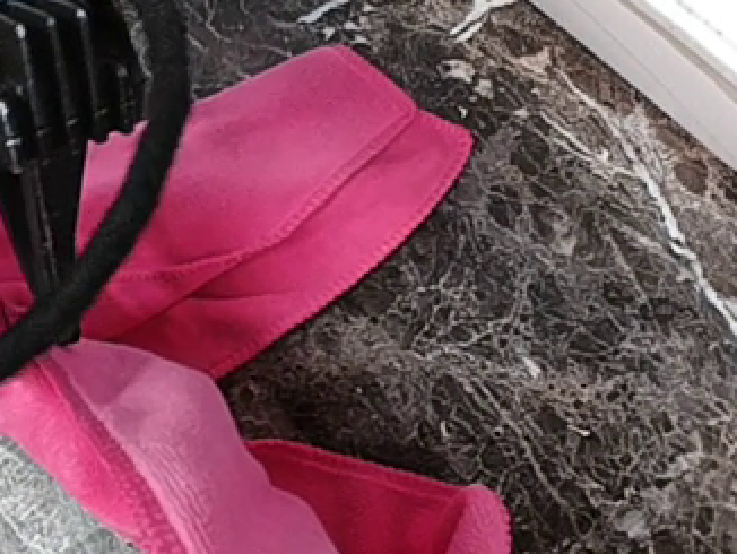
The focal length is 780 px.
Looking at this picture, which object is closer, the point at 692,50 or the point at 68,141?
the point at 68,141

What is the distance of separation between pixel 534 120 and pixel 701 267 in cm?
9.3

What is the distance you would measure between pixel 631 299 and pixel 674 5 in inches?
4.39

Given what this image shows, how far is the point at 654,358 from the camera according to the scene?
282 millimetres

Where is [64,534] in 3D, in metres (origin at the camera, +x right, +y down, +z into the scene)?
(-0.116, 0.099, 0.270)

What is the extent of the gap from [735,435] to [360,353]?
0.485 ft

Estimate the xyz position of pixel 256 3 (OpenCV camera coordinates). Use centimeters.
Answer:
(-5.2, -13.5, 36.3)

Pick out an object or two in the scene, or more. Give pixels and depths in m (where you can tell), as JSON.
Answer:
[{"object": "basin", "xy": [731, 7], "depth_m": 0.339}, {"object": "pink towel", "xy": [233, 527]}]

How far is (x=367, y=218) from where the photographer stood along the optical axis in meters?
0.299

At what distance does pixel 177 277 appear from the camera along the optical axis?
28.7cm

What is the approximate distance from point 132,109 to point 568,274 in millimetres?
212

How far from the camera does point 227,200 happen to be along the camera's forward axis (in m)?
0.295

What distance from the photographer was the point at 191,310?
288 mm

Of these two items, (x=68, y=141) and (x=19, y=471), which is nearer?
(x=68, y=141)

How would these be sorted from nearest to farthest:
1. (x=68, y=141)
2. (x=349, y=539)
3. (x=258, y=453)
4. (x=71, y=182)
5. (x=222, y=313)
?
(x=68, y=141) < (x=71, y=182) < (x=349, y=539) < (x=258, y=453) < (x=222, y=313)

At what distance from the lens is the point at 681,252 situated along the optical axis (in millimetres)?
298

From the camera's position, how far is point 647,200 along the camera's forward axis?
1.008 ft

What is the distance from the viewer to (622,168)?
1.028ft
